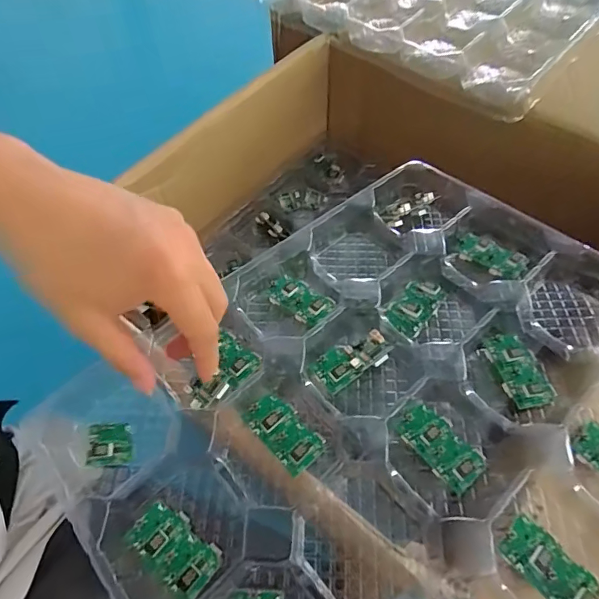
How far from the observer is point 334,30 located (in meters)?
0.551

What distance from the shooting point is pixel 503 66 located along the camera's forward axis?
0.501m

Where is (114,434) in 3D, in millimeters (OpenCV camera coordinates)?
(-128, 94, 304)

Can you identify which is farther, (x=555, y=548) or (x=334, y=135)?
(x=334, y=135)

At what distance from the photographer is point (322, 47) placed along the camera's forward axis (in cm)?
55.4

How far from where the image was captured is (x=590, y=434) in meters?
0.295

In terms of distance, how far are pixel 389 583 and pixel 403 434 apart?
0.089 m

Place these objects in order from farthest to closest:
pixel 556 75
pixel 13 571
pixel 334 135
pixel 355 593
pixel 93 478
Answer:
pixel 334 135
pixel 556 75
pixel 13 571
pixel 93 478
pixel 355 593

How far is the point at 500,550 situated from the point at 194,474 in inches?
7.75

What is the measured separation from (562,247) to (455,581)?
25.6 centimetres

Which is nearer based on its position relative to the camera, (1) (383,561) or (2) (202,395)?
(1) (383,561)

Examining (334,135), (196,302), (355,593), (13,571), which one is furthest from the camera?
(334,135)

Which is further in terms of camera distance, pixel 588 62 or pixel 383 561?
pixel 588 62

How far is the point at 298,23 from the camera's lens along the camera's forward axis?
22.83 inches

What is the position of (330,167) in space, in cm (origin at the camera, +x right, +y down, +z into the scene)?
(4.5, -19.3, 64.3)

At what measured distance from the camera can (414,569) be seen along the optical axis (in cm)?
26.9

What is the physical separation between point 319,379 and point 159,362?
0.124m

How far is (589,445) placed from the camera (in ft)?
0.961

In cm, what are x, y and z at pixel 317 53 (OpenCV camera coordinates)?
(2.3, -31.1, 55.5)

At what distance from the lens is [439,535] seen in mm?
279

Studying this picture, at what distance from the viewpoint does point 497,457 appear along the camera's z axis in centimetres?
29.7

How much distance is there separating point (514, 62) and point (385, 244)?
293mm

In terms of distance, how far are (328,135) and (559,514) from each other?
56.2 cm
